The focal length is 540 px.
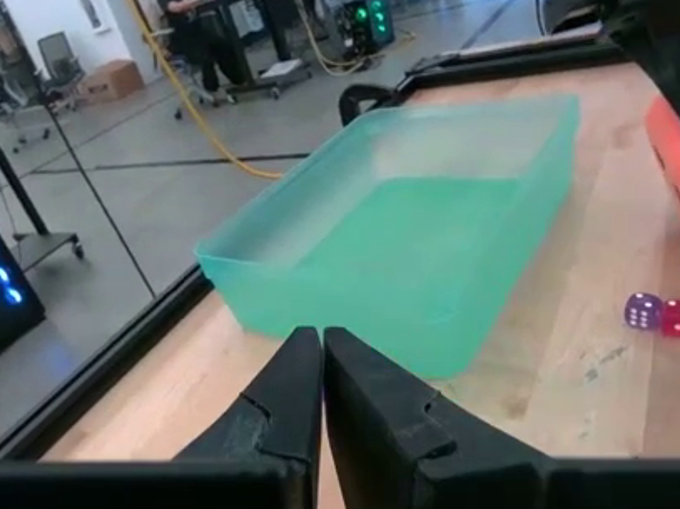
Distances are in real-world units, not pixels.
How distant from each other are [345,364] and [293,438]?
0.03 metres

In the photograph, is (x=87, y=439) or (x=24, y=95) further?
(x=24, y=95)

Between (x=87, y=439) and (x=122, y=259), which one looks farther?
(x=122, y=259)

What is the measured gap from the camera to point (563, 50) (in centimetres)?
66.9

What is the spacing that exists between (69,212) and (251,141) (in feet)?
4.16

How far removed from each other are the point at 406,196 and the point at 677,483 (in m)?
0.46

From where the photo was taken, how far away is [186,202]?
288.9cm

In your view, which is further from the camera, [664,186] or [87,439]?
[664,186]

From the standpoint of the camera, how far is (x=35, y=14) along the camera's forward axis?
5225mm

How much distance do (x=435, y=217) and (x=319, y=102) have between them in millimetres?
3626

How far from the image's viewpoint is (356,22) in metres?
4.62

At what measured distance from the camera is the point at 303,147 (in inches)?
126.42

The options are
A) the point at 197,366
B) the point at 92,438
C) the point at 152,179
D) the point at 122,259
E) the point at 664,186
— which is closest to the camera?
the point at 92,438

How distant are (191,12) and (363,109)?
4104 millimetres

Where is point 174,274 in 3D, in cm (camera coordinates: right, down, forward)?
(-69.6, 8.4, 220.2)

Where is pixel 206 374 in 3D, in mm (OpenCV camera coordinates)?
(-87, 78, 341)

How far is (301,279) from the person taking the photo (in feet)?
0.98

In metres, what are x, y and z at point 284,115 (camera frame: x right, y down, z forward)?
(-0.405, -0.994, 3.853)

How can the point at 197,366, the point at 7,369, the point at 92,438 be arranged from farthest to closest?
the point at 7,369 → the point at 197,366 → the point at 92,438

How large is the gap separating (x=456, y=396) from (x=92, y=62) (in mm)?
6377

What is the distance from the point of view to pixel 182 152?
371.3 cm

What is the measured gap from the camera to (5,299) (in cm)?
204.9

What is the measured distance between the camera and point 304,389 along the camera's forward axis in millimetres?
77
